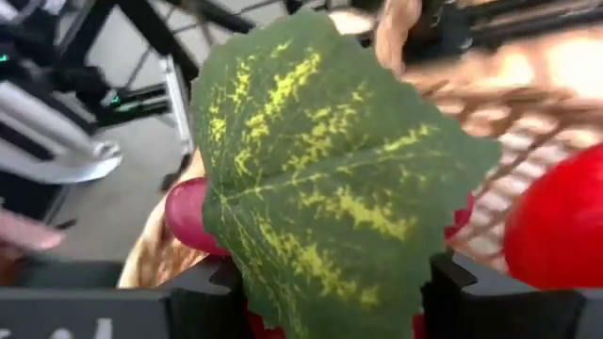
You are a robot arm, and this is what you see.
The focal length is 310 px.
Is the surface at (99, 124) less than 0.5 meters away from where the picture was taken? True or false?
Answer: false
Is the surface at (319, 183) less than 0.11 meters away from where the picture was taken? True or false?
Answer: true
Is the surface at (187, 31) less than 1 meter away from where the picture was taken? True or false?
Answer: true
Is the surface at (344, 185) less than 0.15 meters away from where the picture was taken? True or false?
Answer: true
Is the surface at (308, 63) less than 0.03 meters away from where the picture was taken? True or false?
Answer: false
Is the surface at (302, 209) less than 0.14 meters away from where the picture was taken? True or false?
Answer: true
